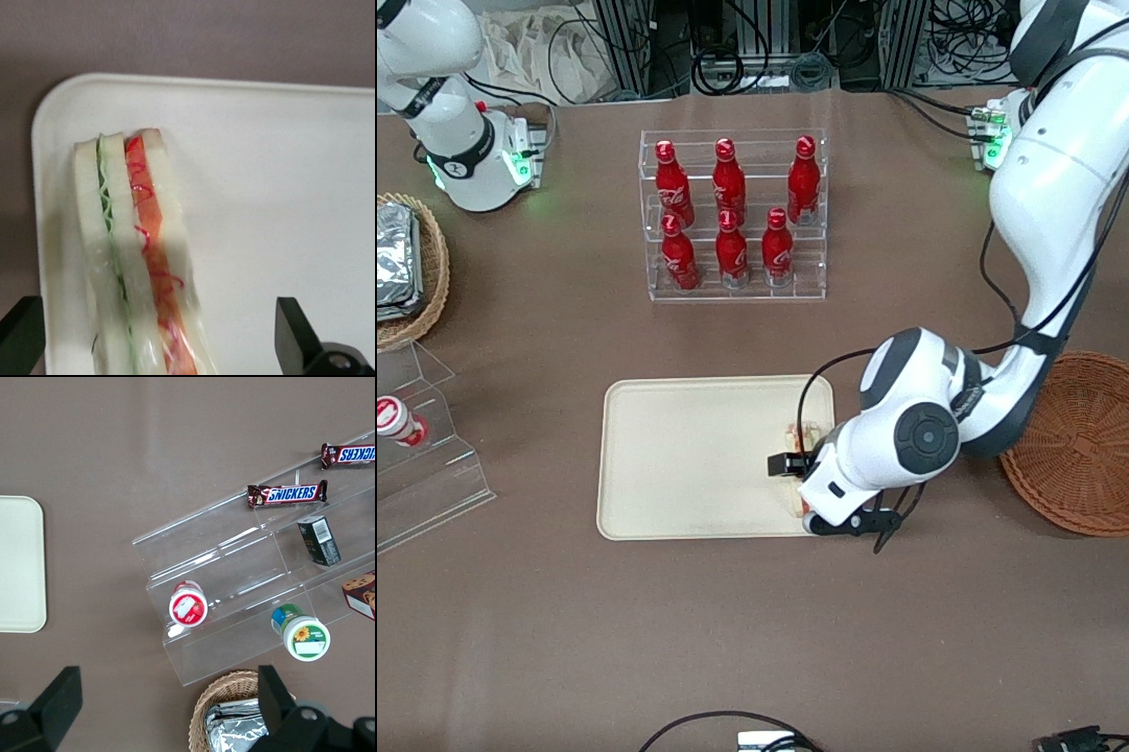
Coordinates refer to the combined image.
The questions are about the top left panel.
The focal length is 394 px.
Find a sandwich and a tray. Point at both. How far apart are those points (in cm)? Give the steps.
Sandwich: at (137, 274), depth ≈ 17.6 cm
Tray: at (342, 222), depth ≈ 29.1 cm
Gap in the image plane ≈ 13.6 cm
Depth gap = 29.1 − 17.6 = 11.5 cm
Distance = √(gap in the image plane² + depth gap²) = √(13.6² + 11.5²) = 17.8 cm
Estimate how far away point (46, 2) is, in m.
0.193
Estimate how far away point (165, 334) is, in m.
0.168
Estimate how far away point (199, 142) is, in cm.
23.8
